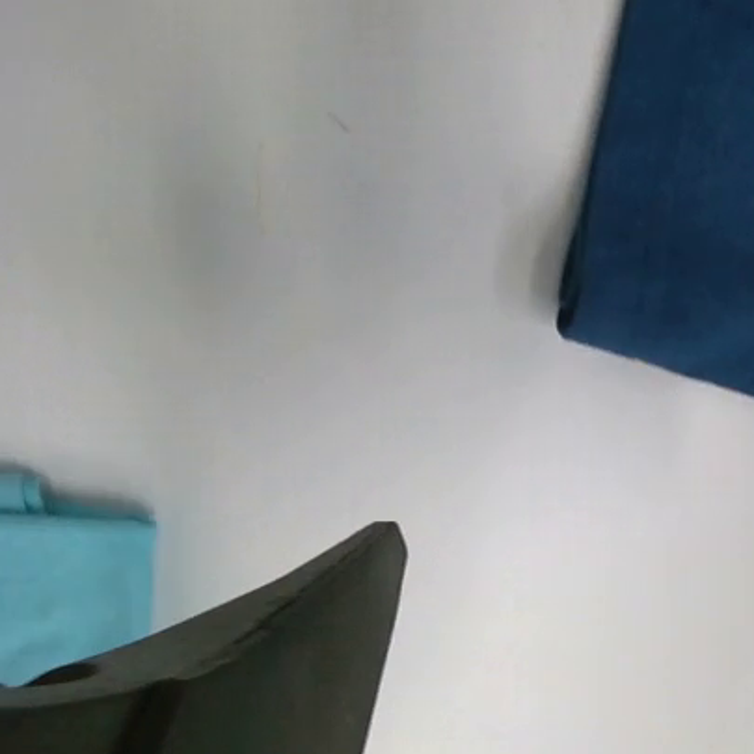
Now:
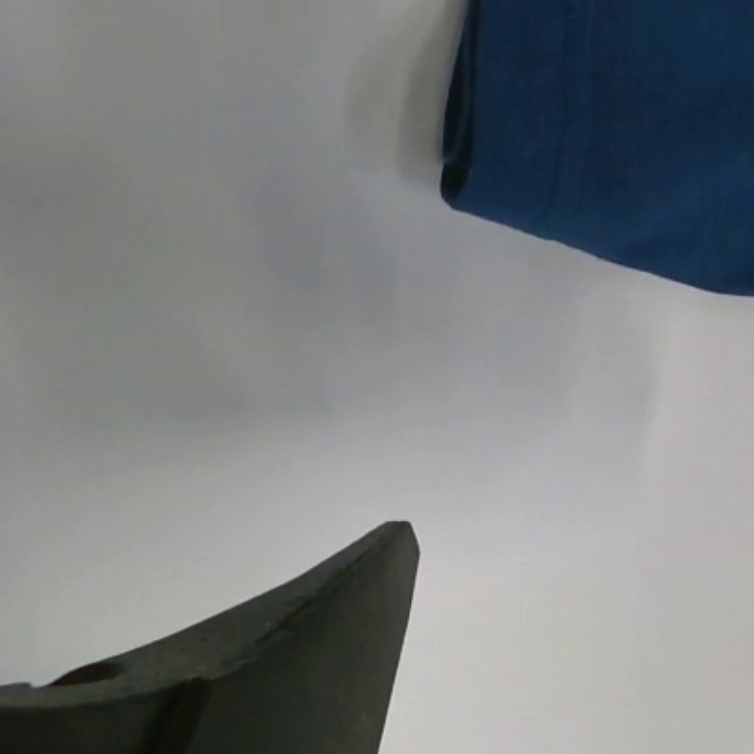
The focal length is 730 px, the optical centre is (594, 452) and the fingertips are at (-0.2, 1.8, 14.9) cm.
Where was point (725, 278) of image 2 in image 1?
out of view
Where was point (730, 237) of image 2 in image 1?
out of view
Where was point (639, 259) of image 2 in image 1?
[703, 373]
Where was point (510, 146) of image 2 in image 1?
[607, 294]
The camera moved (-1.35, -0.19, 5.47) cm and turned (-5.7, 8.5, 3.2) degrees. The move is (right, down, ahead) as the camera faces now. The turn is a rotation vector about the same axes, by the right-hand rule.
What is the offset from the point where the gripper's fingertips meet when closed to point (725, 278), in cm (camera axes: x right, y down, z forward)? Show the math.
In image 1: out of view, so can't triangulate
Depth by eye ≈ 19.5 cm
Right of the camera = (x - centre x) × depth / focal length = (725 - 594) × 19.5 / 730 = 3.5 cm
Down from the camera = (y - centre y) × depth / focal length = (278 - 452) × 19.5 / 730 = -4.6 cm
From the fingertips = (right, down, depth) - fingertips = (3.5, -4.6, 19.5) - (-0.2, 1.8, 14.9) = (3.7, -6.4, 4.6) cm
Is that point where the fingertips would close? no
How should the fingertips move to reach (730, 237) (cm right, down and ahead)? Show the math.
In image 1: out of view, so can't triangulate
Depth by eye ≈ 19.1 cm
Right of the camera = (x - centre x) × depth / focal length = (730 - 594) × 19.1 / 730 = 3.6 cm
Down from the camera = (y - centre y) × depth / focal length = (237 - 452) × 19.1 / 730 = -5.6 cm
From the fingertips = (right, down, depth) - fingertips = (3.6, -5.6, 19.1) - (-0.2, 1.8, 14.9) = (3.8, -7.4, 4.2) cm
Is that point where the fingertips would close? no
